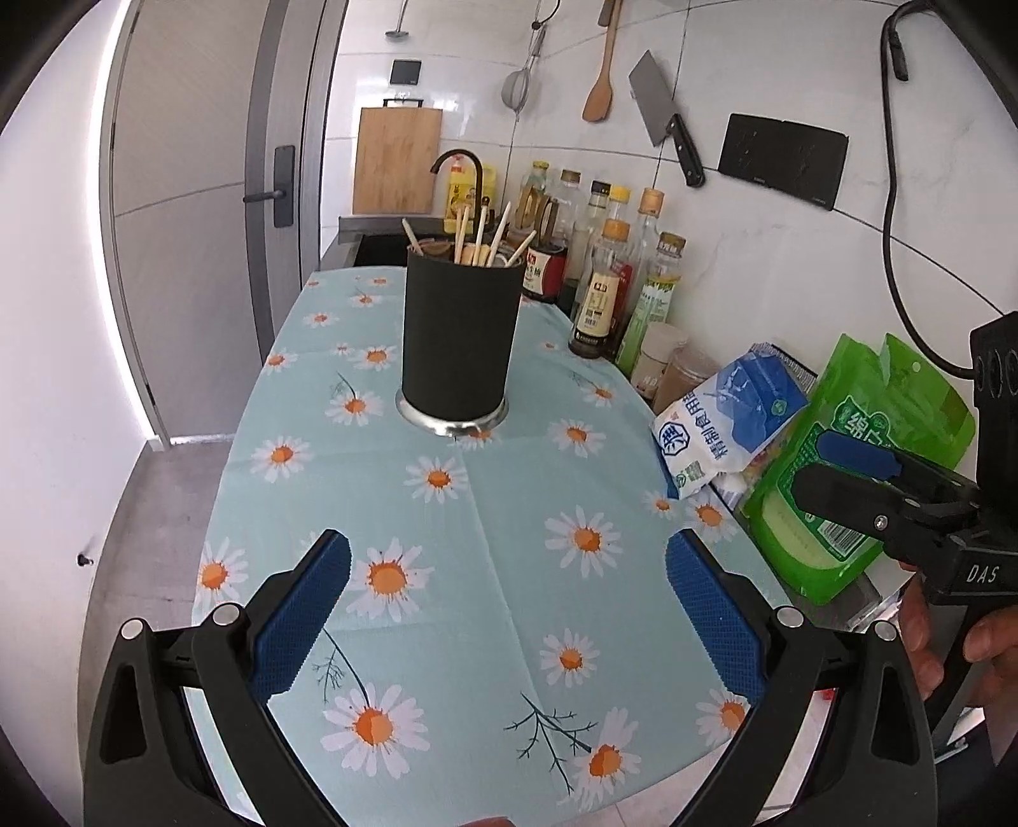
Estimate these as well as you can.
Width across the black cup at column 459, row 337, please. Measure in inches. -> approximately 4.0 in
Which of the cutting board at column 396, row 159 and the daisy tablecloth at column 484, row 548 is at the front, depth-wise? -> the daisy tablecloth
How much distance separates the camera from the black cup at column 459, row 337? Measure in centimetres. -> approximately 32.4 cm
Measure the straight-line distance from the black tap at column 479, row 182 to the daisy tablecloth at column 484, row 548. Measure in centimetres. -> approximately 104.3 cm
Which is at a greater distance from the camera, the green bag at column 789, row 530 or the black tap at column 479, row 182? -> the black tap
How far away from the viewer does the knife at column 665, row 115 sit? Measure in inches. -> approximately 16.1 in
